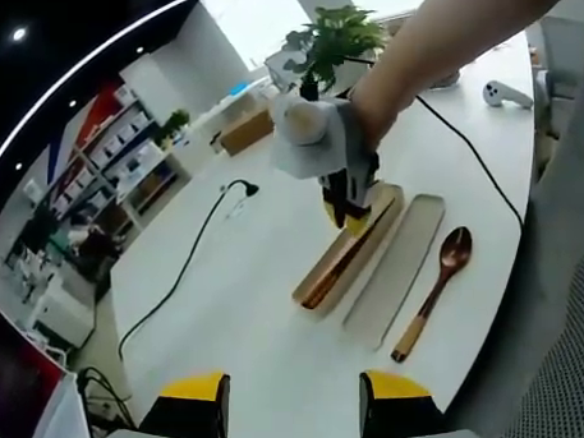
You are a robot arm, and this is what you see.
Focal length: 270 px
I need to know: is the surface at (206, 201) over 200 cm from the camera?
No.

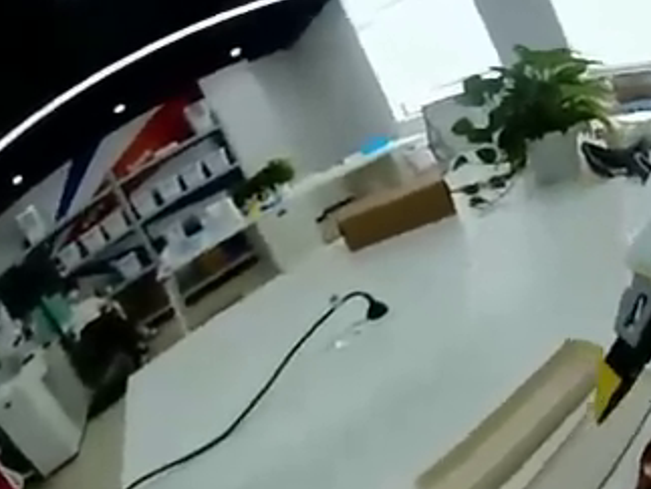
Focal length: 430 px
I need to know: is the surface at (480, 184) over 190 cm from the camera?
No.

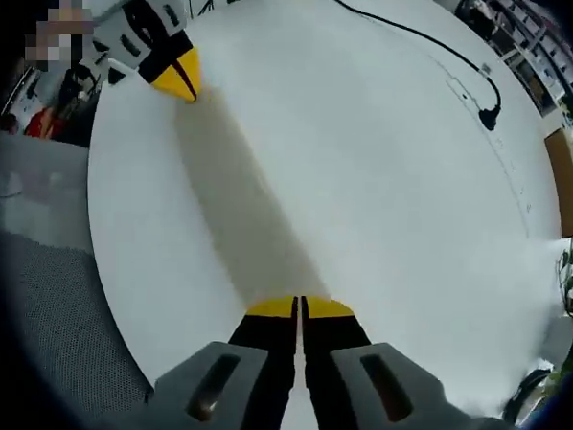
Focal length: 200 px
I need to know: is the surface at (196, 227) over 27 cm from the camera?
No.

